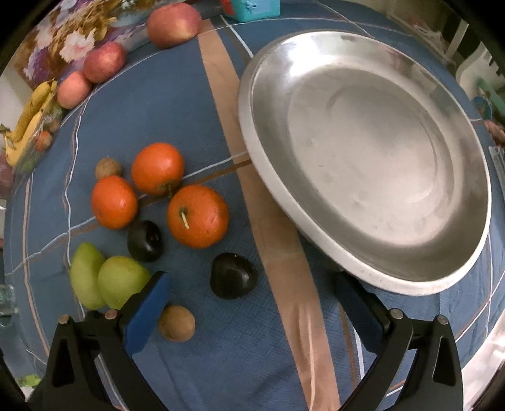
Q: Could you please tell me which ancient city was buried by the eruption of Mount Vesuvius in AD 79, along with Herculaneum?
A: Pompeii
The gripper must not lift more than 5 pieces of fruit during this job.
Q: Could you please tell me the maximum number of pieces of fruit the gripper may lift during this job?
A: The gripper may lift at most 5 pieces of fruit.
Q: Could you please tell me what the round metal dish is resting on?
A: The round metal dish is resting on a blue tablecloth.
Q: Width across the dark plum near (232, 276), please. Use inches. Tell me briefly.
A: Around 1.0 in, I'd say.
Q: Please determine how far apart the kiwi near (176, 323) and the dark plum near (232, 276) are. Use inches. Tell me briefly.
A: I get 1.8 in.
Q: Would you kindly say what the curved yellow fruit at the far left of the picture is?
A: Bananas
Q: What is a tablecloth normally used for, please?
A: Covering and protecting a table
